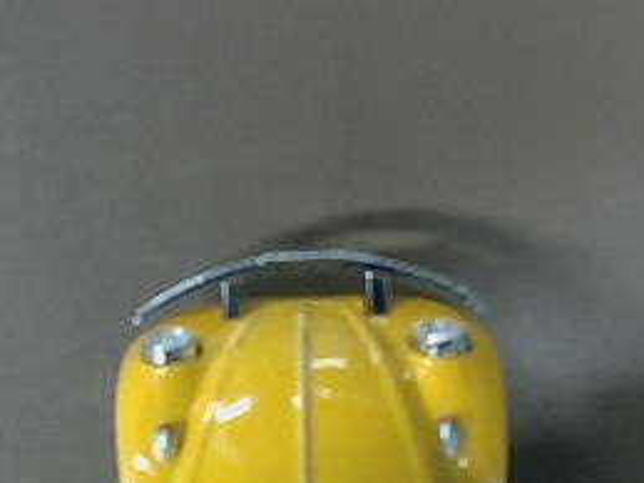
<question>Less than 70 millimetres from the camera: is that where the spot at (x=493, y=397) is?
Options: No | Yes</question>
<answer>No</answer>
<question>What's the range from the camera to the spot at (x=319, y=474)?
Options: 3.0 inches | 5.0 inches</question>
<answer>5.0 inches</answer>
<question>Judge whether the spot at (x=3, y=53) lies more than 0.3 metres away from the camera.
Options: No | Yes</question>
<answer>No</answer>
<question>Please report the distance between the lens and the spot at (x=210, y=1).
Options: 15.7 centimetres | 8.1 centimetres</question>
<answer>15.7 centimetres</answer>
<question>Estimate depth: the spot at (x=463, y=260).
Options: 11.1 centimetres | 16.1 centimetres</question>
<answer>16.1 centimetres</answer>
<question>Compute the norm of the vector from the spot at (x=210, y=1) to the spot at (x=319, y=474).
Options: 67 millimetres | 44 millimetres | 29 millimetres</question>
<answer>67 millimetres</answer>
